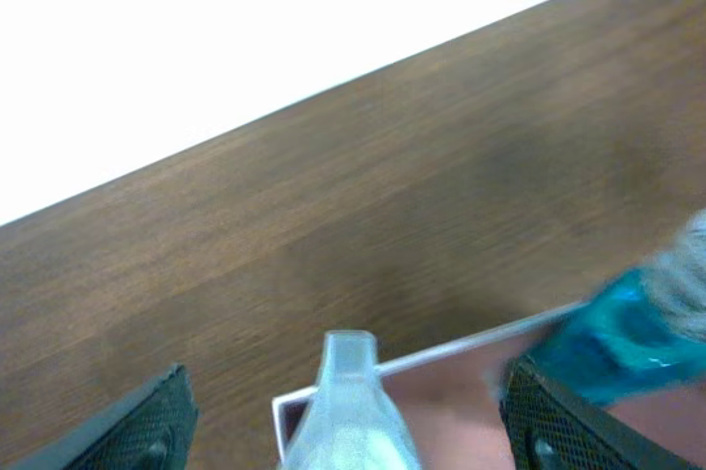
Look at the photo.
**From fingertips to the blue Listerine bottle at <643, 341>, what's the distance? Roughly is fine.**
~0.10 meters

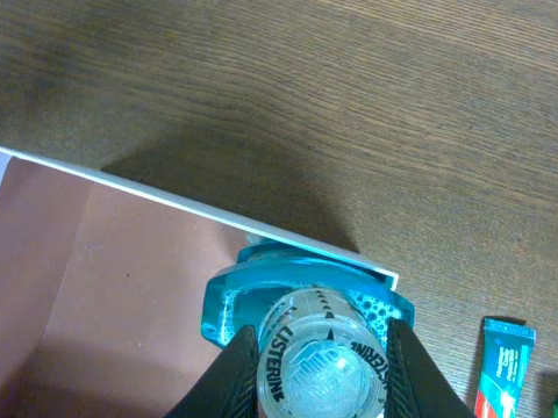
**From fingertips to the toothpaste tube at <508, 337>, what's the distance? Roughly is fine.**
~0.22 meters

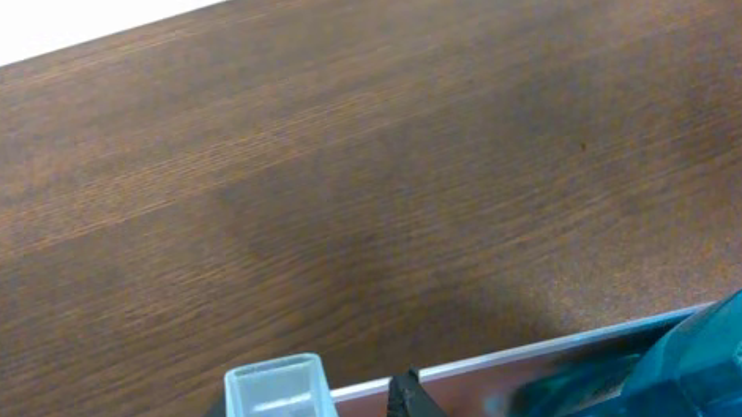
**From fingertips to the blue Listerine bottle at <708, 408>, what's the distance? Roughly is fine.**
~0.08 meters

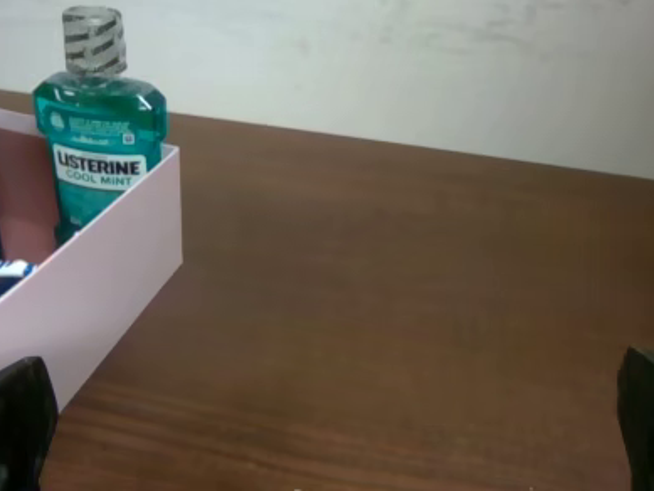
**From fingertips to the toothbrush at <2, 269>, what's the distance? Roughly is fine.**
~0.32 meters

